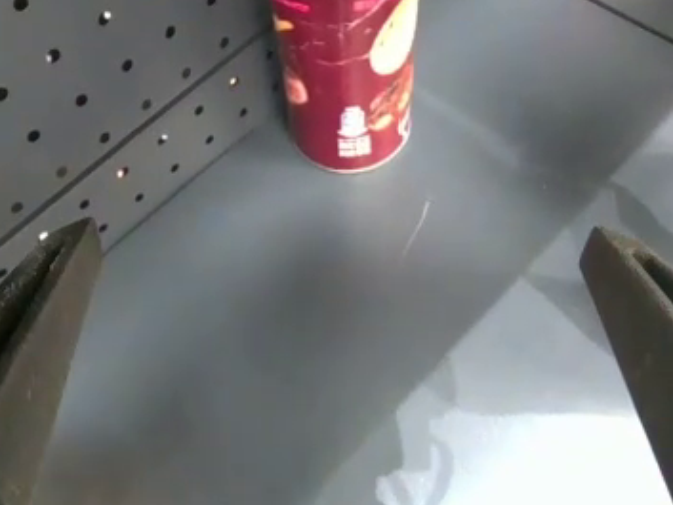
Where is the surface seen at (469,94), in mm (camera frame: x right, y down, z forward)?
(73, -86, 351)

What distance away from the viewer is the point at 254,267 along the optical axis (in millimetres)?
304

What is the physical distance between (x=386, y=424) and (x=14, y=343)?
7.92 inches

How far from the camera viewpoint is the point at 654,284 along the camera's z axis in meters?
0.105

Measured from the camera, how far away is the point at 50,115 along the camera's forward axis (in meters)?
0.226

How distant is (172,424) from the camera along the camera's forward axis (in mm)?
268

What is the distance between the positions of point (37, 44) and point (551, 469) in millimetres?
252

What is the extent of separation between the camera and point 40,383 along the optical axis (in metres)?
0.094

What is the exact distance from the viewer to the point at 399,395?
0.896 feet

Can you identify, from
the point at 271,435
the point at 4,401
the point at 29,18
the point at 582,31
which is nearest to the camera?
the point at 4,401

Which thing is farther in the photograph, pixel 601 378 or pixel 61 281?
pixel 601 378

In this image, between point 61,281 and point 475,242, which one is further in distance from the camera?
point 475,242

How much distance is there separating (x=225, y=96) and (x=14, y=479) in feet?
0.791

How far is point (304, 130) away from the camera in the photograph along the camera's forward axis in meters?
0.310

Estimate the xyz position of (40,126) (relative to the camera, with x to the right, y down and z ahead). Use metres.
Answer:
(-0.109, -0.047, 0.225)

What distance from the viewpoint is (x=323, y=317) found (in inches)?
11.46

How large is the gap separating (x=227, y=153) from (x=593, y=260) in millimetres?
243

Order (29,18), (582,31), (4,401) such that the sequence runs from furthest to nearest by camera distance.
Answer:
(582,31)
(29,18)
(4,401)

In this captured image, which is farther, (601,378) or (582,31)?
(582,31)

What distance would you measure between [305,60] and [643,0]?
0.234 meters

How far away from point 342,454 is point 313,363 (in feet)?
0.139

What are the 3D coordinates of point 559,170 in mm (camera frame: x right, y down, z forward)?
(113, -41, 326)

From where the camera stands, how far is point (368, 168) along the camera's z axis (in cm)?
32.8
